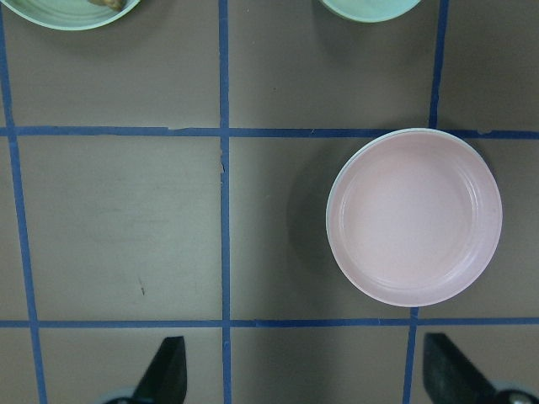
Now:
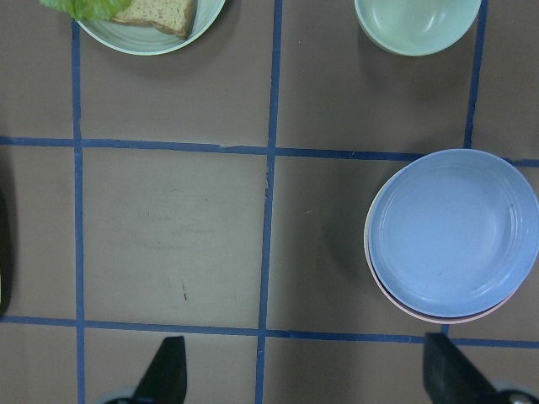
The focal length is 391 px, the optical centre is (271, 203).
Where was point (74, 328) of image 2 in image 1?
[28, 329]
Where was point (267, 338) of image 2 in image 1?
[232, 329]
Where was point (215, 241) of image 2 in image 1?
[170, 231]
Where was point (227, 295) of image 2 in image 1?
[187, 286]
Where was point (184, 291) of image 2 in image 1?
[141, 285]
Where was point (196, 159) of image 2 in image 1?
[143, 144]
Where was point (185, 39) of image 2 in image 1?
[119, 10]
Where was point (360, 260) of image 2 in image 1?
[325, 246]
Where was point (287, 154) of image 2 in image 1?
[242, 135]
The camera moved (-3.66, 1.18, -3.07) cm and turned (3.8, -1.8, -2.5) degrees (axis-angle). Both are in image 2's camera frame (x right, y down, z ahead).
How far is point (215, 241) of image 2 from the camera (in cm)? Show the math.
Match in image 1: (170, 231)
Lens distortion: small
Corrected for the turn = (170, 231) rotated by (-3.8, 1.8, 2.5) degrees = (181, 253)
Disparity in x = 181 - 215 = -34 px
Pixels from centre = 181 - 271 = -90 px
Depth = (focal length × move right - pixels from centre × move ahead) / disparity = (391 × (-3.66) - (-90) × (-3.07)) / (-34) = (-1431.06 - 276.3) / (-34) = -1707.36 / (-34) = 50.2 cm
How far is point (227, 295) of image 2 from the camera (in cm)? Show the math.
Match in image 1: (187, 286)
Lens distortion: small
Corrected for the turn = (187, 286) rotated by (-3.8, 1.8, 2.5) degrees = (194, 309)
Disparity in x = 194 - 227 = -33 px
Pixels from centre = 194 - 271 = -77 px
Depth = (focal length × move right - pixels from centre × move ahead) / disparity = (391 × (-3.66) - (-77) × (-3.07)) / (-33) = (-1431.06 - 236.39) / (-33) = -1667.45 / (-33) = 50.5 cm
